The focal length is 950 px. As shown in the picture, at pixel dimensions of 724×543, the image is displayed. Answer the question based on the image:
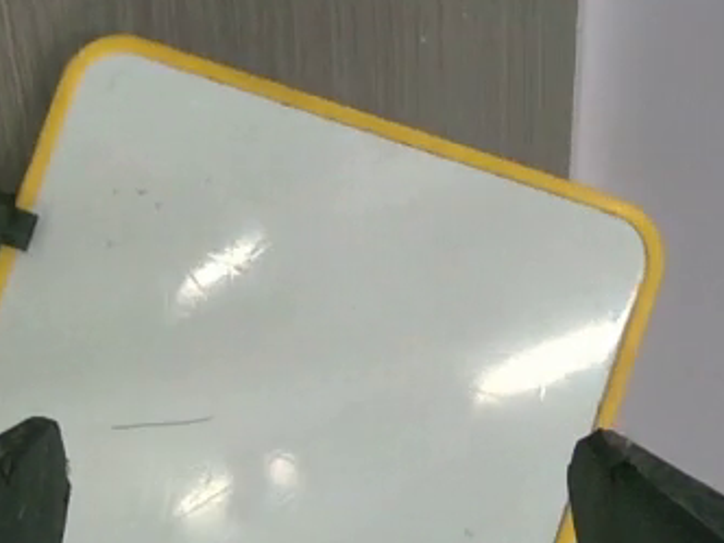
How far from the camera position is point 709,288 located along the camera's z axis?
607 millimetres

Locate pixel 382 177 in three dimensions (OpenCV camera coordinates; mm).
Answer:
(7, -31, 315)

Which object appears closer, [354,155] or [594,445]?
[594,445]

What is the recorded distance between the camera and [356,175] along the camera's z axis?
316mm

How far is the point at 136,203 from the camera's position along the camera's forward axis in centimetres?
31.8

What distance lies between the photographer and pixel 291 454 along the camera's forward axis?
309 millimetres

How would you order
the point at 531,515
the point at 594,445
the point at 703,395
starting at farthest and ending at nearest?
the point at 703,395 → the point at 531,515 → the point at 594,445

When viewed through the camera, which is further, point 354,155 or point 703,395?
point 703,395

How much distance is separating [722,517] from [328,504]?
21.7cm

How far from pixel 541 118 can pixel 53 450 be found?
1.565 feet

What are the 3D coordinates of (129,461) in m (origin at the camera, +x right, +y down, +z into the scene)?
(-0.077, 0.063, 0.309)

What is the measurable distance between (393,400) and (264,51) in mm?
179

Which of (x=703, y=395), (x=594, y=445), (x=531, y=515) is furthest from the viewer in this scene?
(x=703, y=395)

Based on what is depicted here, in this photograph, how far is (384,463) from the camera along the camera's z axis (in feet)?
1.010

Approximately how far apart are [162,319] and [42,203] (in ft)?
0.188

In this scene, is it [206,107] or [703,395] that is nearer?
[206,107]

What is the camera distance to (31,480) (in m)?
0.129

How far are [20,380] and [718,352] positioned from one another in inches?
18.11

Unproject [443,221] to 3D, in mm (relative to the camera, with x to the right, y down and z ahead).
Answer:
(27, -16, 313)

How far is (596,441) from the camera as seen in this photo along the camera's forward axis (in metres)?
0.137

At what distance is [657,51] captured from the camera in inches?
23.30

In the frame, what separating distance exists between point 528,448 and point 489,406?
1.8cm

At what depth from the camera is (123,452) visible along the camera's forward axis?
31.0 centimetres
